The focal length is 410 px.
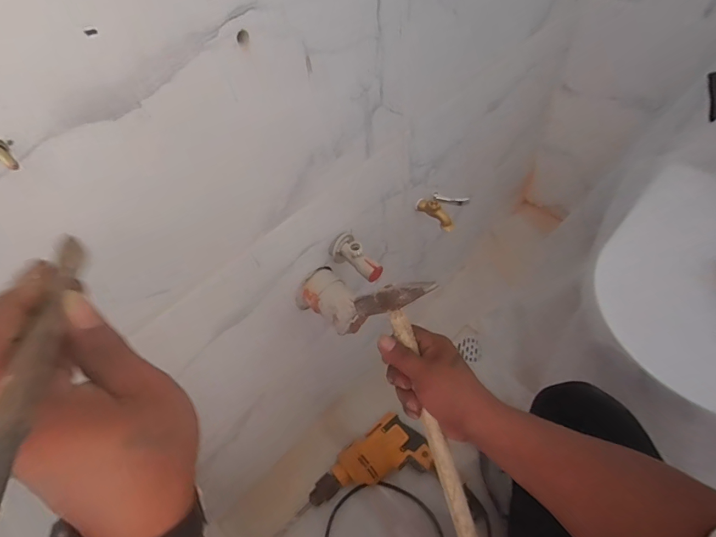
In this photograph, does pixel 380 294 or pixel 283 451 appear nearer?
pixel 380 294

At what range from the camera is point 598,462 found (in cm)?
38.0

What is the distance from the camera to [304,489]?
0.86m

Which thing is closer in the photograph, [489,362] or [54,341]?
[54,341]

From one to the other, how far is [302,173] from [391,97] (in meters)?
0.16

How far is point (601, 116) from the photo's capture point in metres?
0.92

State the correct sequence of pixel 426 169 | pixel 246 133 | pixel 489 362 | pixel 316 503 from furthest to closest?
pixel 489 362
pixel 316 503
pixel 426 169
pixel 246 133

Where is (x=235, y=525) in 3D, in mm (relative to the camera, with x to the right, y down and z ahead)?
(-238, 496, 821)

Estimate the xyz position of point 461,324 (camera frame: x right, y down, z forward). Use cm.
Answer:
(28.2, 14.9, 111.1)

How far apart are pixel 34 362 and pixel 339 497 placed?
80.2cm

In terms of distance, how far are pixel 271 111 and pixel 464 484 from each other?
31.04 inches

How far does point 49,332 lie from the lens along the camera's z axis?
0.617ft

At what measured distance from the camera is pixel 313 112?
16.76 inches

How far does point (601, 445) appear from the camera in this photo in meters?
0.40

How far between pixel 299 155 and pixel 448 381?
282mm

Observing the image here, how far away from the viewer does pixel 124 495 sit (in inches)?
7.64

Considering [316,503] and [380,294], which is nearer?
[380,294]

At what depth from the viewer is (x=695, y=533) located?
1.116ft

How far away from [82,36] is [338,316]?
41.5 cm

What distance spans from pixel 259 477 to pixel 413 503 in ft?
1.04

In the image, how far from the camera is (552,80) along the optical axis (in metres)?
1.01

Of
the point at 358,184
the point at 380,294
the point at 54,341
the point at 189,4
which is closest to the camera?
the point at 54,341

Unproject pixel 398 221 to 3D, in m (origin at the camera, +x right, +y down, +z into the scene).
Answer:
(0.073, -0.086, 0.723)
